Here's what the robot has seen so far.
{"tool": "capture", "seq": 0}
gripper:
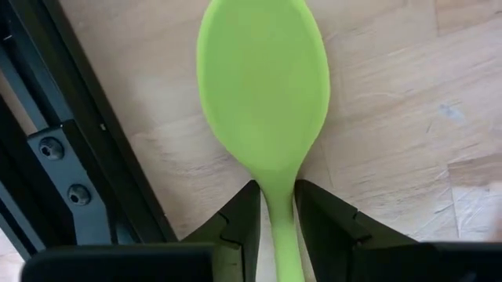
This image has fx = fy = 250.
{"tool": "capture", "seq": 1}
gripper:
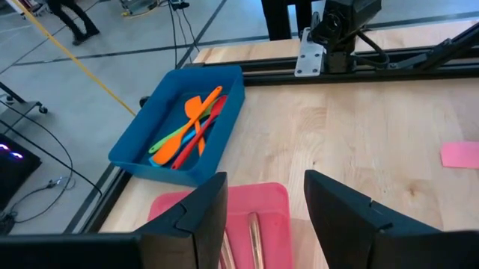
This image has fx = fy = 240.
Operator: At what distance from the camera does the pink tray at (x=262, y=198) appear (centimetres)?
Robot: 32.4 centimeters
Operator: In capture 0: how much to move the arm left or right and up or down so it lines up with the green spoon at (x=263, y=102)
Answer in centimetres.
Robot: Left by 0.6 centimeters; up by 3.8 centimeters
